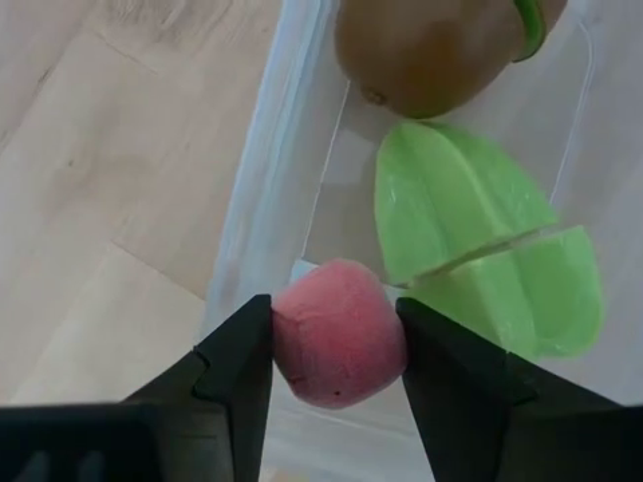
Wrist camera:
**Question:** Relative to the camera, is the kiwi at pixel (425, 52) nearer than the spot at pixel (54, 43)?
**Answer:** Yes.

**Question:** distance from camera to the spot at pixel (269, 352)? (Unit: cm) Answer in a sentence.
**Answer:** The estimated depth of the spot at pixel (269, 352) from the camera is 8.6 cm.

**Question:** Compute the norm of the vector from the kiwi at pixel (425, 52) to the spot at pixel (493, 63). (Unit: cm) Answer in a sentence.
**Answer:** Between the kiwi at pixel (425, 52) and the spot at pixel (493, 63), the distance is 1.8 cm.

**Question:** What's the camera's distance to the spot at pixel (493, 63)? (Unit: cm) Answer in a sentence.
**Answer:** The range from the camera to the spot at pixel (493, 63) is 11.1 cm.

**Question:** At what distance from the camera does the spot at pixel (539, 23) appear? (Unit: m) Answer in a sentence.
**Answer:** The spot at pixel (539, 23) appears at a camera distance of 0.109 m.

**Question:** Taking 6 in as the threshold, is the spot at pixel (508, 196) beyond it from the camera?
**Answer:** No.

